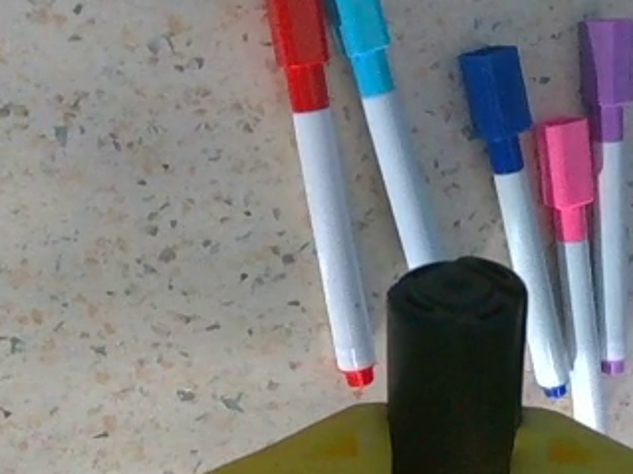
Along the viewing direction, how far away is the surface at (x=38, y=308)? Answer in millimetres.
Depth: 183 millimetres.
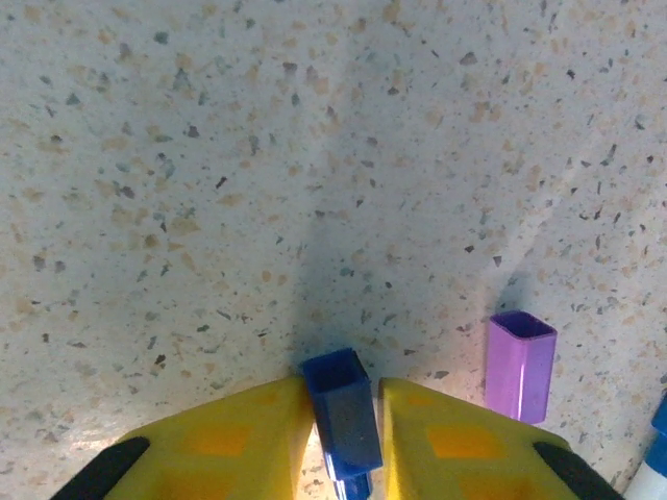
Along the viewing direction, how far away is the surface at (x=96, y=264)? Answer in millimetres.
Depth: 74 millimetres.
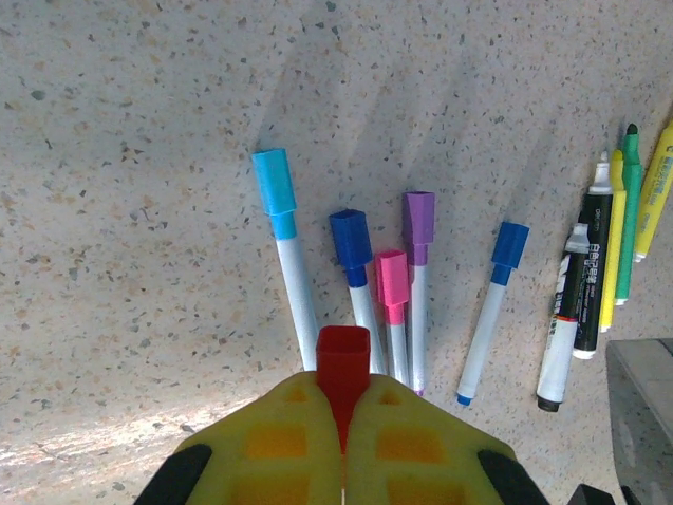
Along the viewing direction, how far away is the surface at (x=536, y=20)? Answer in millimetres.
Depth: 219 millimetres.
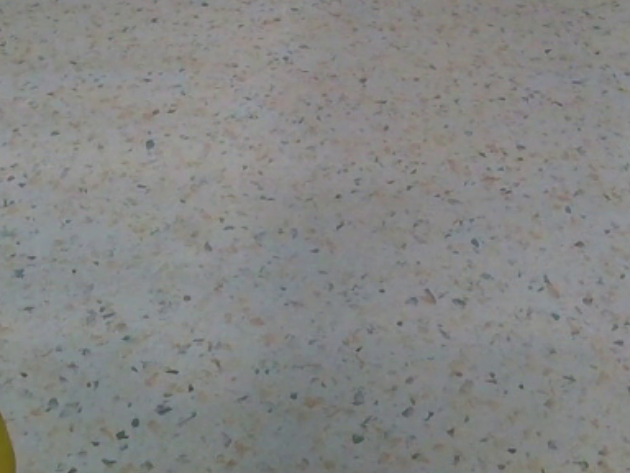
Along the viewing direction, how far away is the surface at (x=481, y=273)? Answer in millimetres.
Depth: 209 millimetres.
